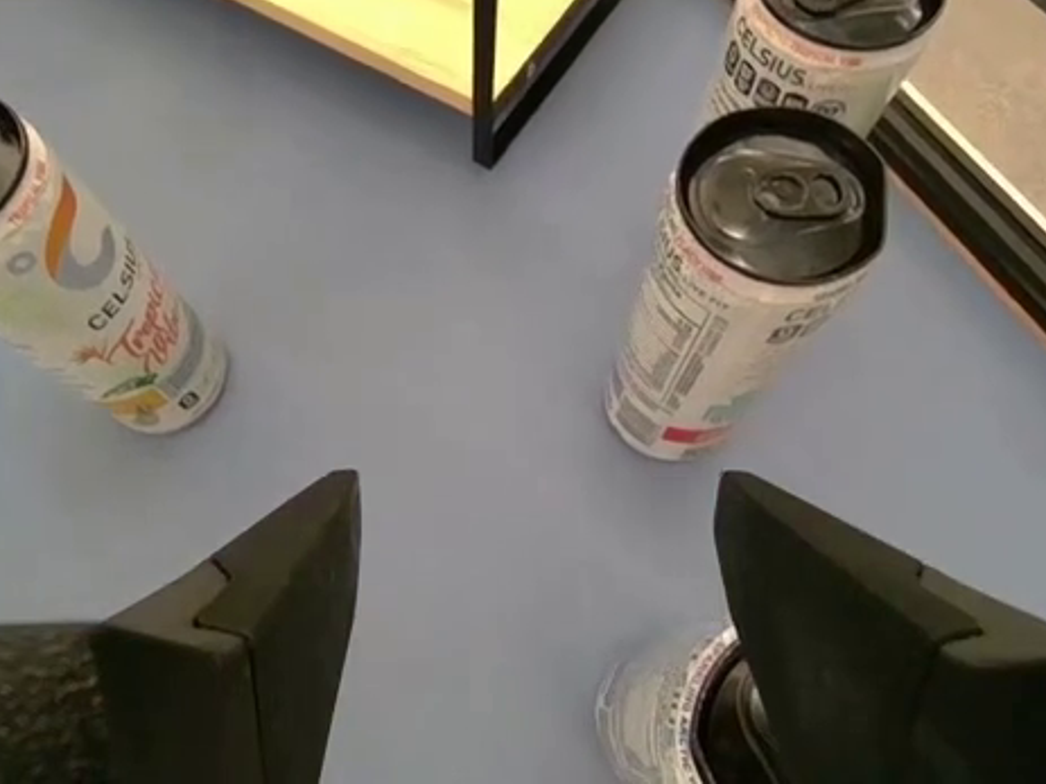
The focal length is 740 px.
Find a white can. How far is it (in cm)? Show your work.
Position in the image: (827, 28)
Edges: (726, 34), (917, 54)
Size in pixels = sqrt((917 - 726)^2 + (54 - 34)^2) = 192 px
Real size: about 5.4 cm
Depth = focal length * real size / size in pixels = 740 * 5.4 / 192 = 20.8 cm
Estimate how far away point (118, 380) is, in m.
0.27
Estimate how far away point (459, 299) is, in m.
0.35
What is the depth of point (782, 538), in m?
0.09
